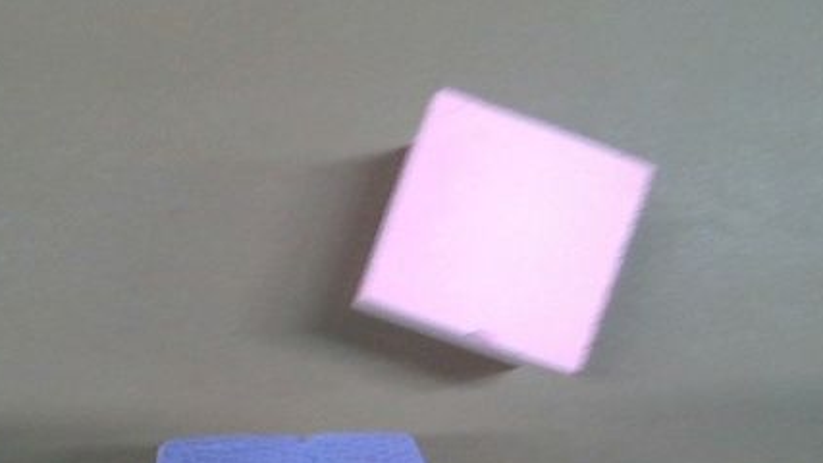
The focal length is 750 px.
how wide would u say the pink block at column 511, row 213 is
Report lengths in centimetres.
around 6.3 cm
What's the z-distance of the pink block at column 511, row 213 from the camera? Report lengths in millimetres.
around 198 mm
